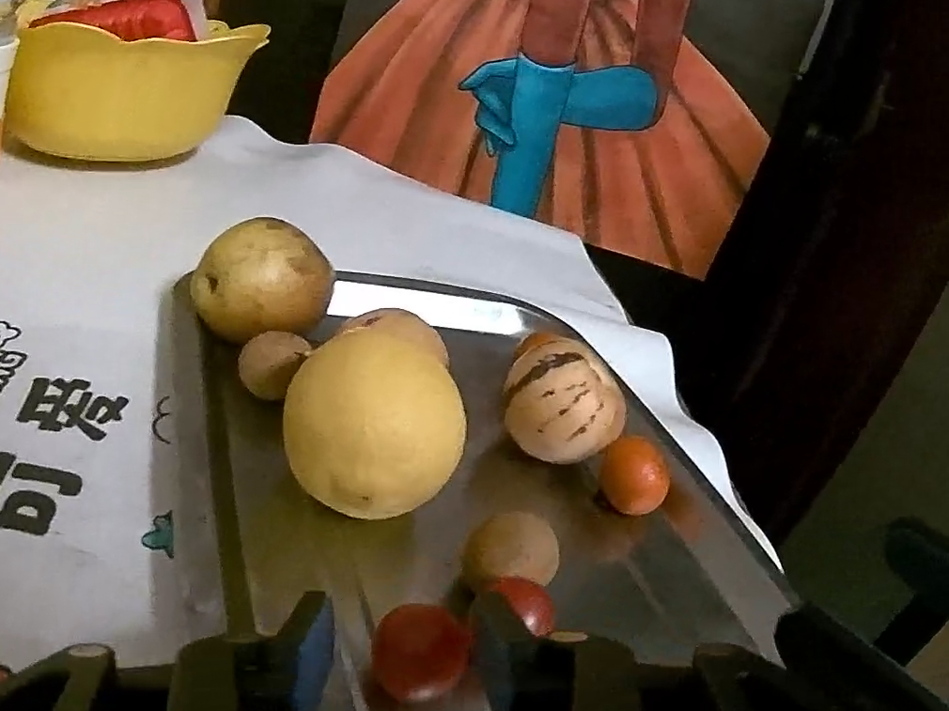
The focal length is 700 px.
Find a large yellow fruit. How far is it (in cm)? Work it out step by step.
Pixel: (376, 421)
Endpoints: (289, 387), (456, 464)
Apparent span = sqrt((456 - 289)^2 + (464 - 387)^2) = 184 px
Actual span ≈ 5.5 cm
Distance = focal length * actual span / apparent span = 700 * 5.5 / 184 = 20.9 cm
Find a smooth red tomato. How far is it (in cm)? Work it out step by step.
Pixel: (423, 646)
Endpoints: (414, 701), (426, 604)
Apparent span = sqrt((426 - 414)^2 + (701 - 604)^2) = 98 px
Actual span ≈ 2.4 cm
Distance = focal length * actual span / apparent span = 700 * 2.4 / 98 = 17.1 cm
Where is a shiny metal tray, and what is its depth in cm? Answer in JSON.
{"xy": [668, 582], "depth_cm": 23.2}
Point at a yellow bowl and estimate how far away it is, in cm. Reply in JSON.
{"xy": [88, 95], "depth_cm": 35.7}
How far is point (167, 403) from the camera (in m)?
0.239
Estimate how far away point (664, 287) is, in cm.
95.4
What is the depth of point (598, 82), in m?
0.765
